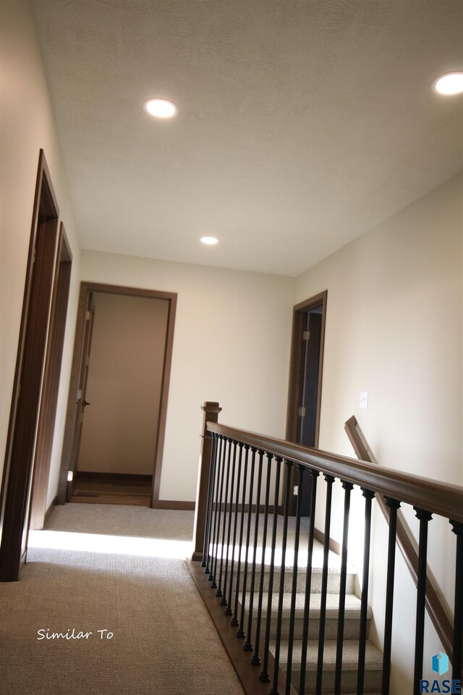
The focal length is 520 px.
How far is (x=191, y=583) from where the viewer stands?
2840 mm

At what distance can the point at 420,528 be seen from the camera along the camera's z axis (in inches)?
40.2

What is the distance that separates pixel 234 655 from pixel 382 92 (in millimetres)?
2373

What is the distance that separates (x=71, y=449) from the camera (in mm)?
4801

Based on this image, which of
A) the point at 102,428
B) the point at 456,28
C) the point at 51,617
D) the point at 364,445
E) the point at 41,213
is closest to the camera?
the point at 456,28

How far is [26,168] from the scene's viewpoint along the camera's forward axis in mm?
2025

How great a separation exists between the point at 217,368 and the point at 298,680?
282 centimetres

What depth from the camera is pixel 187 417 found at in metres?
5.06

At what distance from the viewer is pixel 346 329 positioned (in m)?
4.10

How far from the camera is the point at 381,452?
335 cm

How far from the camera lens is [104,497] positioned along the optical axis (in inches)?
206

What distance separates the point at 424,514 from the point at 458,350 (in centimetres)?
190

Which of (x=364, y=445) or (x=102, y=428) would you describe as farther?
(x=102, y=428)

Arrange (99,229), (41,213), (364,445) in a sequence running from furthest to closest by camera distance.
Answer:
(99,229) → (364,445) → (41,213)

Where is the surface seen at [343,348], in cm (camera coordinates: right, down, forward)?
(88, 1, 411)

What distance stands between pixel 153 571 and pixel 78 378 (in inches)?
92.1

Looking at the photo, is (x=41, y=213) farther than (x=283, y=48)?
Yes

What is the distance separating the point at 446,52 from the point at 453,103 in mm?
349

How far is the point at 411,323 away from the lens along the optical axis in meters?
3.17

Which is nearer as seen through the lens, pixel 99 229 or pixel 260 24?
pixel 260 24

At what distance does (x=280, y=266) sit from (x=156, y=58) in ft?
10.0

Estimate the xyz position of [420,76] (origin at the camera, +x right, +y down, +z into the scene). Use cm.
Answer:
(76, -108, 208)

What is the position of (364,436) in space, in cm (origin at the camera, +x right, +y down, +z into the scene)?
(92, 62, 359)
